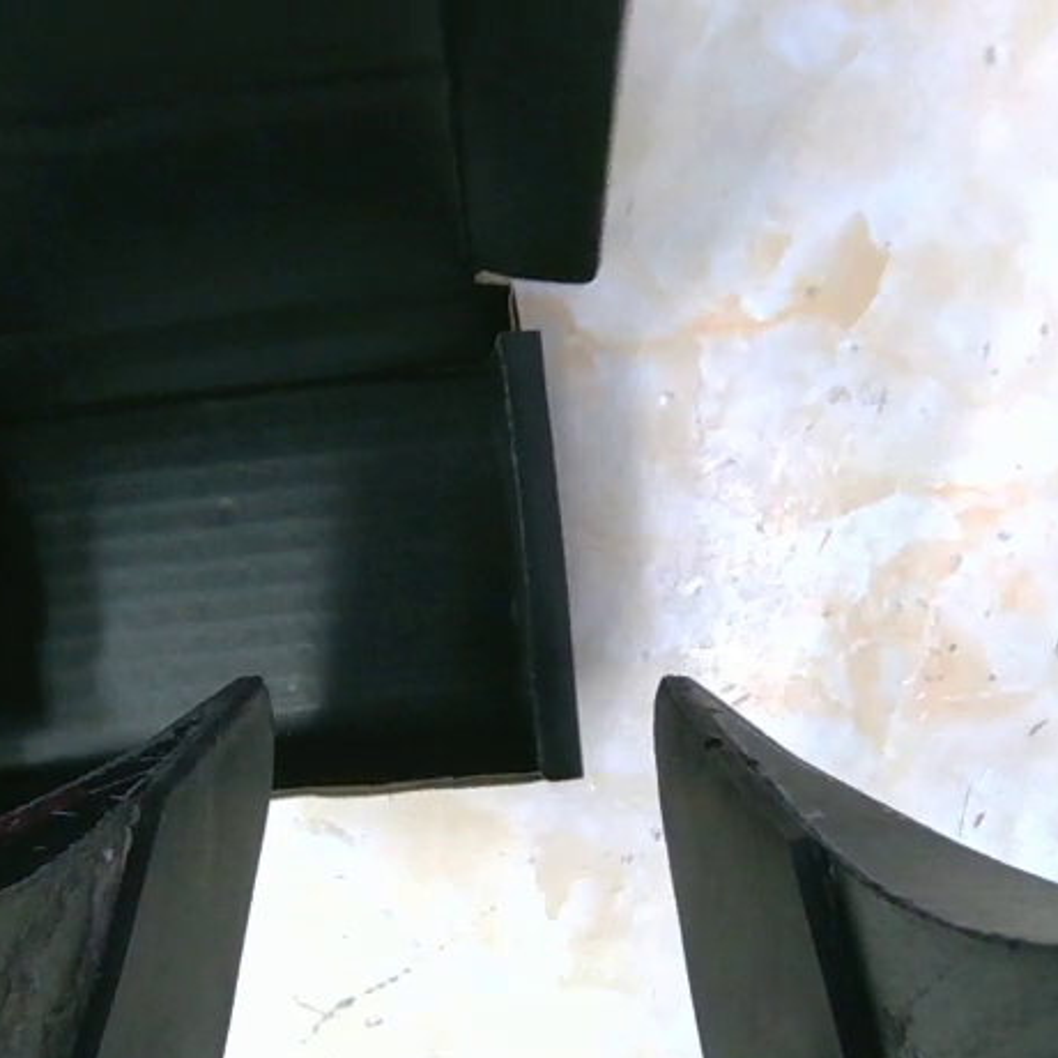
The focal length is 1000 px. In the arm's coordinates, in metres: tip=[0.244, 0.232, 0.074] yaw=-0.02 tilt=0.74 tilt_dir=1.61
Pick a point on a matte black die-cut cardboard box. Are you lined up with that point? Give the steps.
Matte black die-cut cardboard box: pixel (162, 472)
Going straight down, the gripper lands at: (484, 623)
Offset right in the picture ≈ -0.066 m
Offset up in the picture ≈ 0.030 m
Picture right, in the arm's axes = (cos(yaw), sin(yaw)) = (cos(-0.02), sin(-0.02)) = (1.000, -0.020)
Picture up, in the arm's axes = (-sin(yaw), cos(yaw)) = (0.020, 1.000)
Move = offset right × picture right + offset up × picture up = -0.066 × (1.000, -0.020) + 0.030 × (0.020, 1.000) = (-0.065, 0.031) m
Target = tip + move = (0.244, 0.232) + (-0.065, 0.031) = (0.179, 0.263) m
Distance to move = √((-0.065)² + 0.031²) = 0.072 m
Lined up (within 0.02 m)? 0.072 ≥ 0.02, so no
